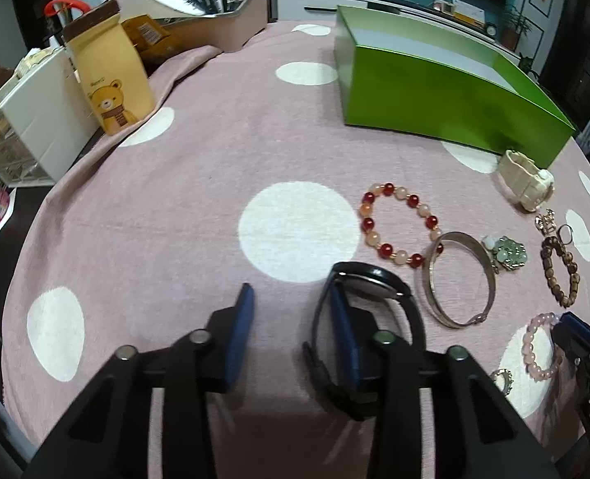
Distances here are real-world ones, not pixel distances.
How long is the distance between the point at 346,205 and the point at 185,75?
26.9 centimetres

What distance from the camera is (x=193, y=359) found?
0.068 m

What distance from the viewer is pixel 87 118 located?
18.8 cm

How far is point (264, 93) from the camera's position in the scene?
22.1cm

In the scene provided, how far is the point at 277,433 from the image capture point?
0.096 m

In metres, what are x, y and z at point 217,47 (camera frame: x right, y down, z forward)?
(-0.113, -0.279, 0.277)

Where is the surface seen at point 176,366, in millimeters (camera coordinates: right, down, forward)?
(-36, 40, 65)

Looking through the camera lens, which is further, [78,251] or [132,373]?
[78,251]

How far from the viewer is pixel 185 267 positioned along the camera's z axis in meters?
0.136

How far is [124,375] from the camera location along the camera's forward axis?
0.185 feet

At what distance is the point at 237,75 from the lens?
0.244 m

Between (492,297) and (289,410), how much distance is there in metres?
0.138

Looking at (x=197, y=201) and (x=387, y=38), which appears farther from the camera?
(x=387, y=38)

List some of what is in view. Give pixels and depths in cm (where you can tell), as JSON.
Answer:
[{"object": "red bead bracelet", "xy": [366, 199]}, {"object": "drawer box", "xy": [31, 119]}, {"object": "silver bangle", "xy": [458, 235]}, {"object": "green box", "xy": [435, 88], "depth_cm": 14.6}, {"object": "bear carton", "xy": [110, 83], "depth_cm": 15.3}, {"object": "black watch band", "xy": [373, 282]}]

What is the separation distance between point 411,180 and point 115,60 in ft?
0.913

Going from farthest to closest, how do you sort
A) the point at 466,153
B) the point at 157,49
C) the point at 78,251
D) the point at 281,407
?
the point at 157,49
the point at 466,153
the point at 78,251
the point at 281,407

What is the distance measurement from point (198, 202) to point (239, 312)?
0.295 ft

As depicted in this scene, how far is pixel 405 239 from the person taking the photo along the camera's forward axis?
14.5 centimetres
